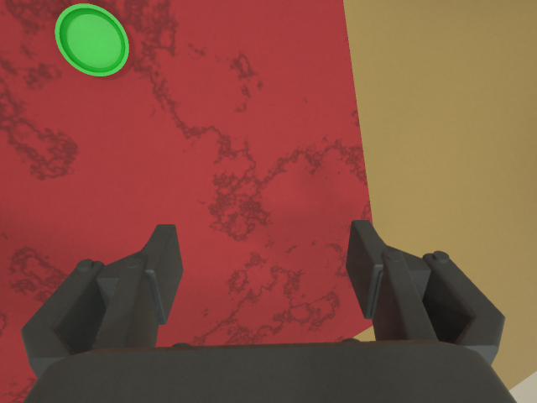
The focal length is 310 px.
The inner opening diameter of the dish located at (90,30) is 0.048 meters.
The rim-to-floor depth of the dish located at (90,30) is 0.010 meters.
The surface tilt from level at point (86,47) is 0°.
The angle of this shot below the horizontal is 57°.
